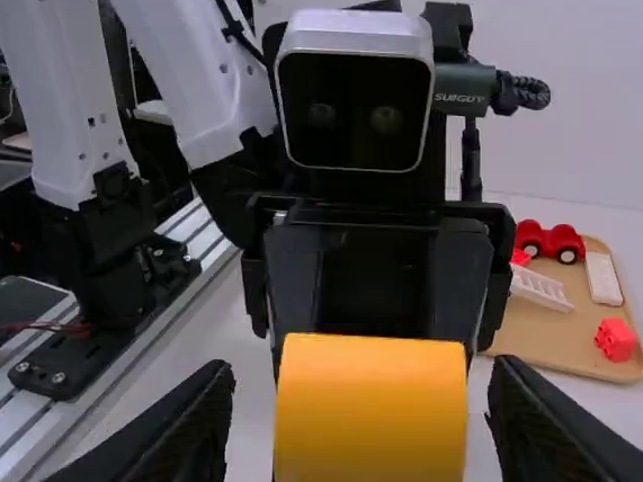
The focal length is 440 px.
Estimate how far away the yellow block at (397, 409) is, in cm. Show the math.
Real span ≈ 3.0 cm
Endpoints: (277, 409), (466, 409)
Span in pixels = 466 − 277 = 189 px
Depth = focal length × real span ÷ span in pixels = 440 × 3.0 ÷ 189 = 7.0 cm
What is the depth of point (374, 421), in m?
0.07
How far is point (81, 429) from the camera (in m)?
0.38
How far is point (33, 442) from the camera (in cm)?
33.9
